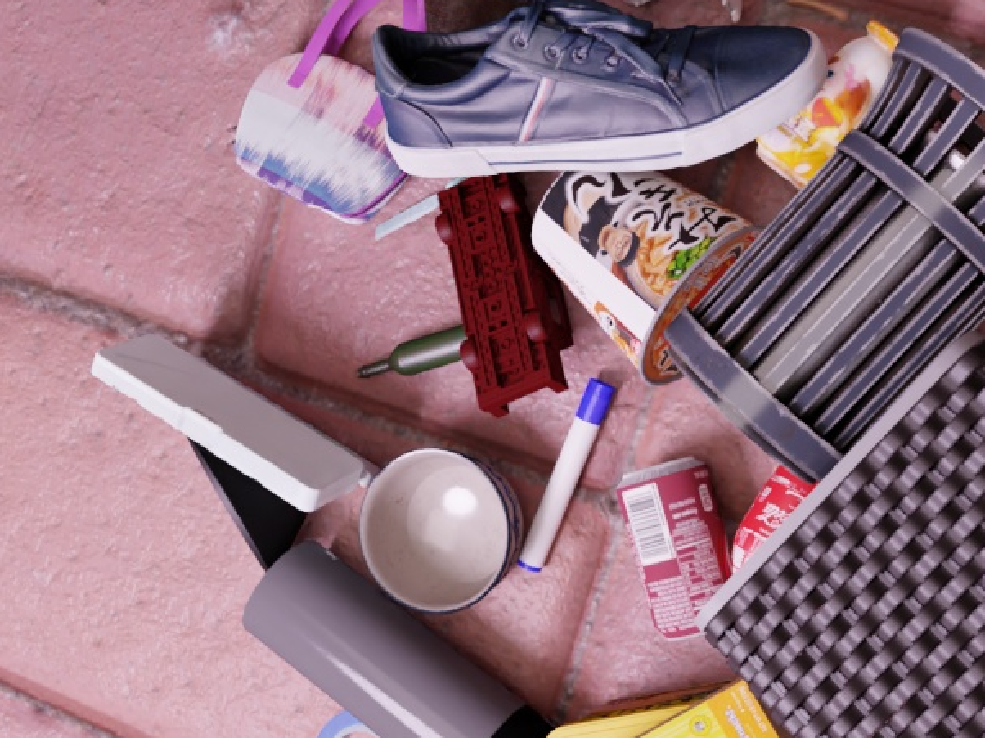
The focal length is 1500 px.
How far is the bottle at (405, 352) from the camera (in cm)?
107.9
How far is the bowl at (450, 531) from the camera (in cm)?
106.1
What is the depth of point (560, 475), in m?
1.041
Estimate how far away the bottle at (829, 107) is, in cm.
94.5
